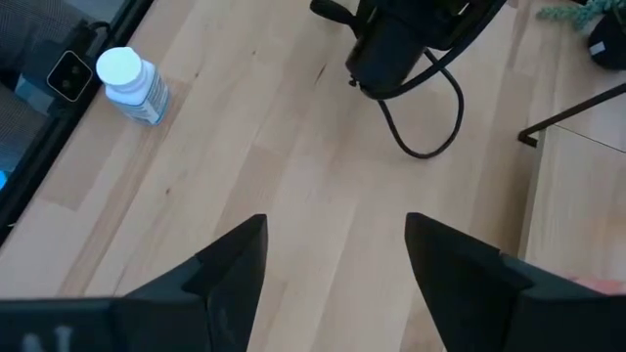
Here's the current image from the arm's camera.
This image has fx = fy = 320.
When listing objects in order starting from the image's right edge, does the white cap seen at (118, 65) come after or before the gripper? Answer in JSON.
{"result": "after"}
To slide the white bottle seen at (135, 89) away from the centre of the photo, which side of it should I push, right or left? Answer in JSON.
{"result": "right"}
